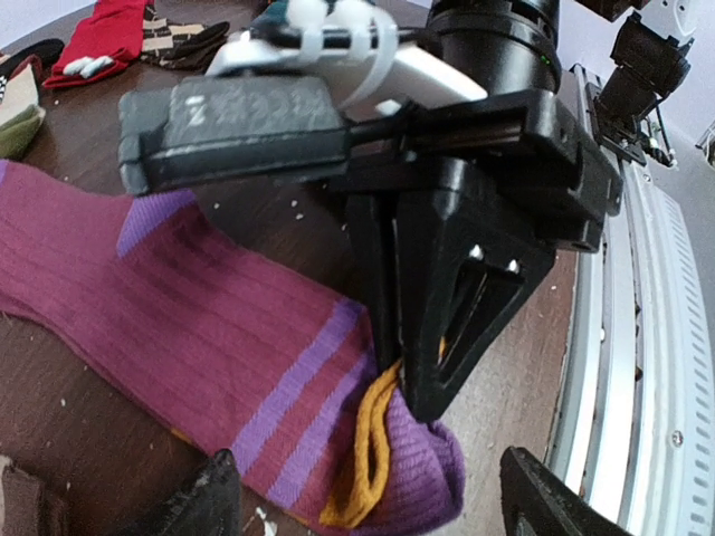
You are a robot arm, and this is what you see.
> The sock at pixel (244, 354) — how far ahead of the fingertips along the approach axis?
It's 4.9 cm.
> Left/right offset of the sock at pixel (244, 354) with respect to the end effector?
Best guess: 4.9 cm left.
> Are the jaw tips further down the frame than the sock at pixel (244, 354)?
Yes.
